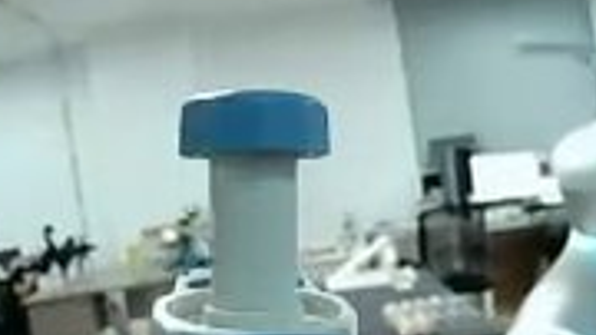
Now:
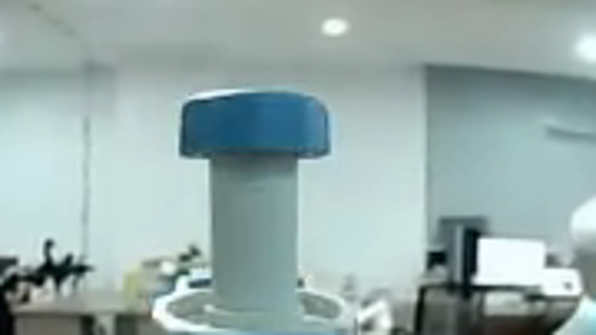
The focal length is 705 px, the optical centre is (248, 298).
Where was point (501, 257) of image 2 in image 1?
[495, 172]
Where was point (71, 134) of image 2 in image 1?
[50, 117]
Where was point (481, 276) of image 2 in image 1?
[478, 194]
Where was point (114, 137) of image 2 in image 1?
[94, 113]
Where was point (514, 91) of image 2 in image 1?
[484, 7]
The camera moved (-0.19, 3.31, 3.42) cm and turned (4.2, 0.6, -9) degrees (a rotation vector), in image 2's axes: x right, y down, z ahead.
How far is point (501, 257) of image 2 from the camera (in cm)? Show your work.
Match in image 1: (495, 172)
Lens distortion: too large to triangulate
Depth ~ 505.6 cm
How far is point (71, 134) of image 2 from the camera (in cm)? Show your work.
Match in image 1: (50, 117)
Lens distortion: too large to triangulate
Depth ~ 521.7 cm
